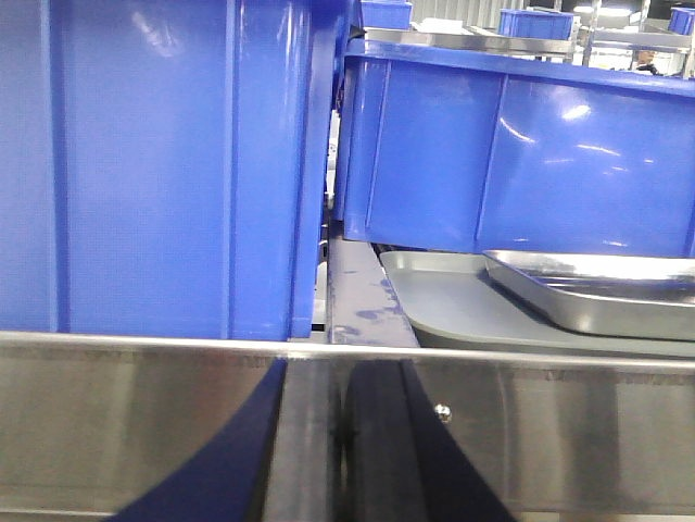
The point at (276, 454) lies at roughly 0.09 m from the camera.
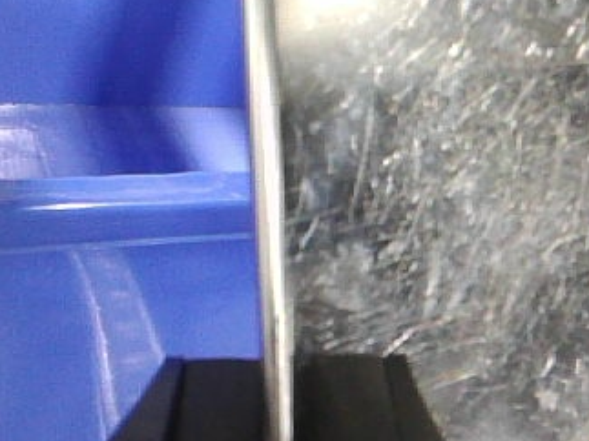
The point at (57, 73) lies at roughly 0.55 m from the camera.
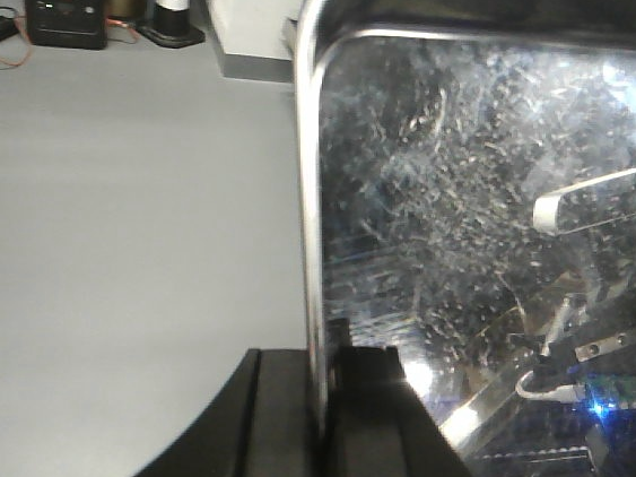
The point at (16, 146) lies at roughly 1.80 m from the camera.
